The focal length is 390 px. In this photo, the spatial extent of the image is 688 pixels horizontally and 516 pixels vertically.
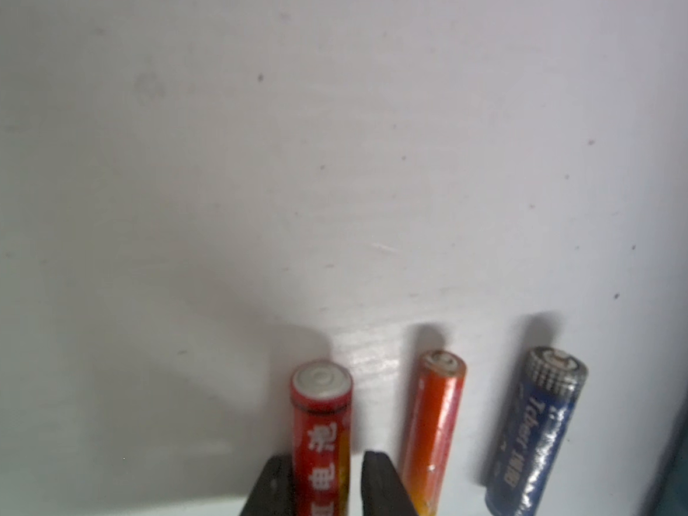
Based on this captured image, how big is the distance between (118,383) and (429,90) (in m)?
0.080

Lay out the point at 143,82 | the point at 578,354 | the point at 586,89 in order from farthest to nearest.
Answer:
the point at 578,354 → the point at 586,89 → the point at 143,82

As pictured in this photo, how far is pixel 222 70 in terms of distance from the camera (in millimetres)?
64

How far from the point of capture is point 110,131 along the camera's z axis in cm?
6.2

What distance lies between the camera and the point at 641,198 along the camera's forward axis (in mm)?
100

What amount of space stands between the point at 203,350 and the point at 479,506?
0.328 feet

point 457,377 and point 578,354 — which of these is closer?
point 457,377

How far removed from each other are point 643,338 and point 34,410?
6.11 inches

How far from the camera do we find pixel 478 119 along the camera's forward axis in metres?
0.080

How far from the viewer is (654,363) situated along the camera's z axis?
12.6 centimetres

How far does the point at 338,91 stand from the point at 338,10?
12mm

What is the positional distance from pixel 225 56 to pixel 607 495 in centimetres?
17.7

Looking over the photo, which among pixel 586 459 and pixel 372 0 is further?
pixel 586 459

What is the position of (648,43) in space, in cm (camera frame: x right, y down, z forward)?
(6.6, -4.3, 8.6)

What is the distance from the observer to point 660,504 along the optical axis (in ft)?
0.488

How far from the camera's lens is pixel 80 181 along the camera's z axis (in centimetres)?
6.3

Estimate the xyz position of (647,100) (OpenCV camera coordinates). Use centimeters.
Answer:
(6.9, -3.4, 9.0)

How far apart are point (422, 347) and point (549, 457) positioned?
4.6 centimetres

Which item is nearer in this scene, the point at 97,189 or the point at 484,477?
the point at 97,189

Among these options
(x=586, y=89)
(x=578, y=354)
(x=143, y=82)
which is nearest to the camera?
(x=143, y=82)

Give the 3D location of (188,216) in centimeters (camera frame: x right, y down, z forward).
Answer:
(-2.8, -0.7, 7.0)

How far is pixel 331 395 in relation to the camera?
0.080 metres

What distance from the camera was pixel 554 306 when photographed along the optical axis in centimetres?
10.5
